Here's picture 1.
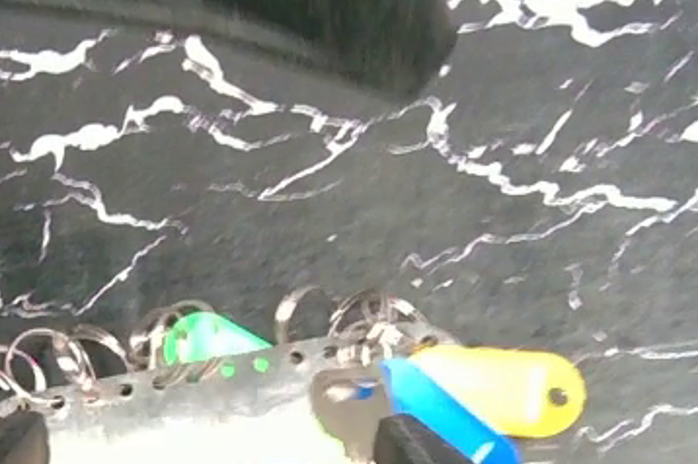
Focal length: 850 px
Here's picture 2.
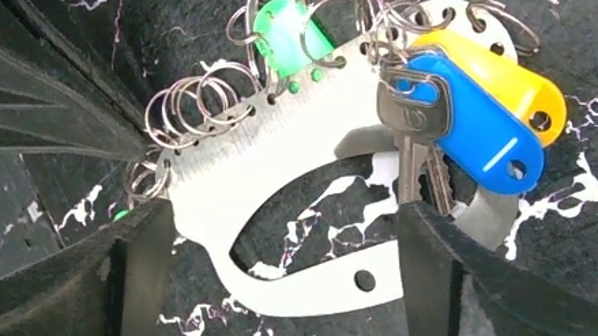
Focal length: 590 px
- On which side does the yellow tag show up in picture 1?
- right
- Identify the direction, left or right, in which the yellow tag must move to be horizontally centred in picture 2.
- left
